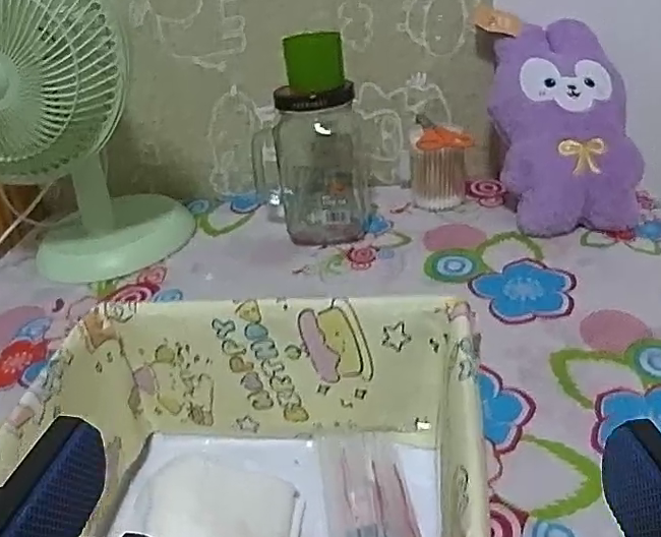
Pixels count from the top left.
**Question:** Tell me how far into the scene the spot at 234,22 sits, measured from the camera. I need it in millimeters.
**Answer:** Around 621 mm.

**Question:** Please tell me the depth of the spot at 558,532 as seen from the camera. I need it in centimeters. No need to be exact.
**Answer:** I'd say 27 cm.

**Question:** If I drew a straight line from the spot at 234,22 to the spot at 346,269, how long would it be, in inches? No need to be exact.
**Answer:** Best guess: 12 in.

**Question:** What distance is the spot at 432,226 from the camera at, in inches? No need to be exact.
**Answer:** Depth: 23 in.

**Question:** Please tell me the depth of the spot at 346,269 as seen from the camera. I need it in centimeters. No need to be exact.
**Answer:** It's 53 cm away.

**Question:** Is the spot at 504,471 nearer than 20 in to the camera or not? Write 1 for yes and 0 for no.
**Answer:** 1

